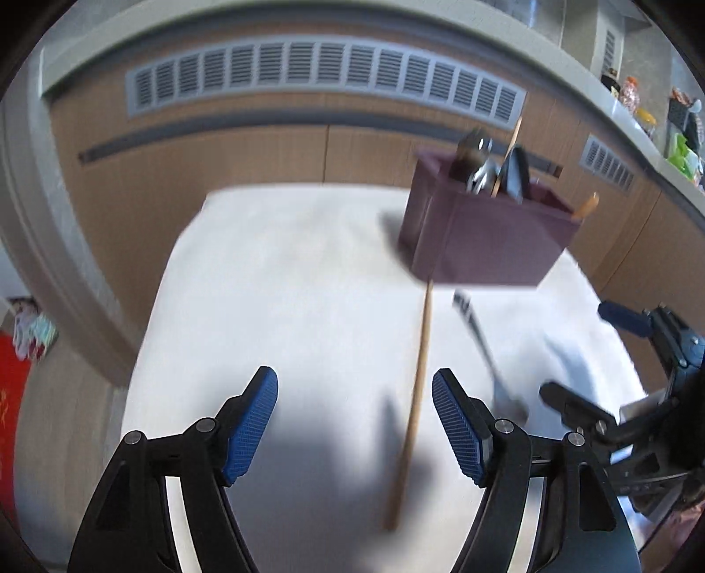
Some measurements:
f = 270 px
[request] From the camera, how far is the surface at (539, 165)?
[reply] Roughly 36.6 centimeters.
[request] I need the actual distance from the surface at (318, 307) to the surface at (341, 150), not the on-screen one.
[reply] Close to 24.4 centimeters.
[request] what's the real distance the surface at (386, 418) to the surface at (146, 342)
[reply] Best guess: 19.8 centimeters.
[request] I wonder if the surface at (341, 150) is further away from the camera than the surface at (386, 418).
[reply] yes
[request] Find the distance between the surface at (539, 165) and the surface at (168, 316).
[reply] About 58.6 centimeters apart.
[request] What distance is the surface at (168, 316) from the camera at?
[reply] That's 19.1 centimeters.
[request] Is the separation between the surface at (146, 342) and the camera under 40 centimeters?
[reply] yes
